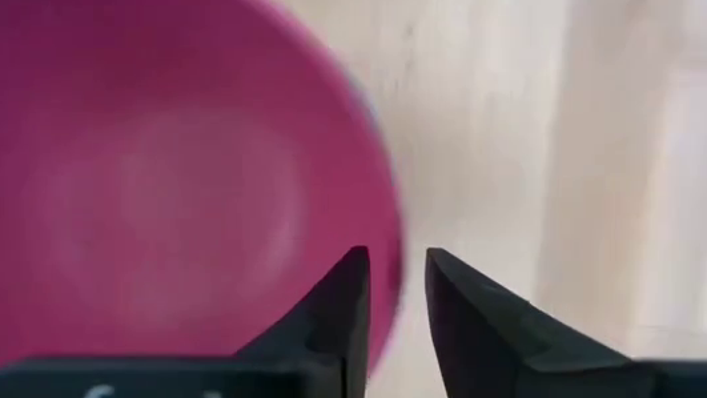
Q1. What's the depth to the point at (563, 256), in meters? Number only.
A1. 0.225

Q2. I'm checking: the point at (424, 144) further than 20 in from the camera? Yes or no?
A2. No.

